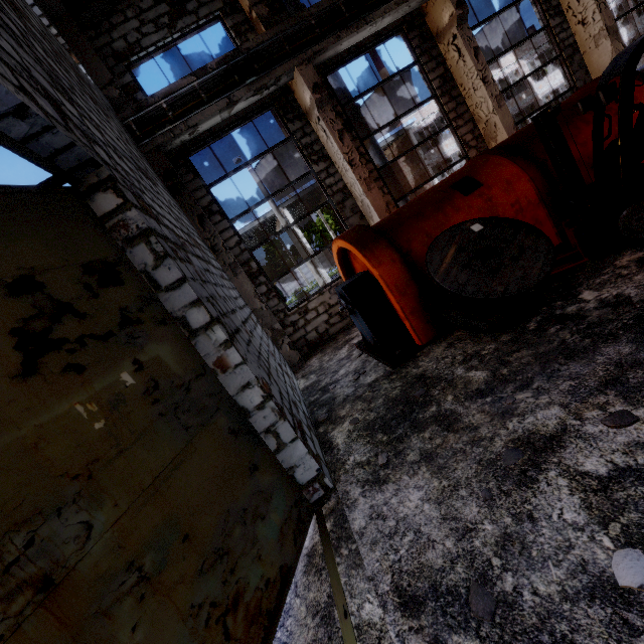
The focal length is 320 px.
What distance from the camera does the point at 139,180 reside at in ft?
14.0

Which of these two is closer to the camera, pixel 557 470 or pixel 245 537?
pixel 557 470

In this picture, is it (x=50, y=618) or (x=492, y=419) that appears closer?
(x=50, y=618)

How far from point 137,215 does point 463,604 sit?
379 cm

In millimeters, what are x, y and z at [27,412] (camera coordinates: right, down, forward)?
(-1694, 518, 1854)

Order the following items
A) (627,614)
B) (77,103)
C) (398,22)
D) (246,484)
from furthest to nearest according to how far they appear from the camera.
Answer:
(398,22) > (77,103) > (246,484) > (627,614)

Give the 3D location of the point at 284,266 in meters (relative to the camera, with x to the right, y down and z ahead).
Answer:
(-6.49, -9.60, 55.34)

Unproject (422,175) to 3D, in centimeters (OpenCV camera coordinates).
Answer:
(968, -1416, 3114)

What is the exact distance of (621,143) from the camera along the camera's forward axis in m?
4.04

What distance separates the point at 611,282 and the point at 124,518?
5.55 meters

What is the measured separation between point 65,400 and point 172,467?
85 cm

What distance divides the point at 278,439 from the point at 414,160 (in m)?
33.5

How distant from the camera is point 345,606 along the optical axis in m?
2.34

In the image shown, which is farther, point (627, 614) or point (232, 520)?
point (232, 520)

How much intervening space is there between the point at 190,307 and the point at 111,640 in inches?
89.5

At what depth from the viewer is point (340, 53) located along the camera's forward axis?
913 cm

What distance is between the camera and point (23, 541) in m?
1.61

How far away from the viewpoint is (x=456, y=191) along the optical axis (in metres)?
5.70

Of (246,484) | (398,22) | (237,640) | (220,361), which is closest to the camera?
(237,640)

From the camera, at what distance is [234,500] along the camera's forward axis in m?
2.70

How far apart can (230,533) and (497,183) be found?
636 cm

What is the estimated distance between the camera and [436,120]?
32688 millimetres

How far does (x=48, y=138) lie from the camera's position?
87.6 inches
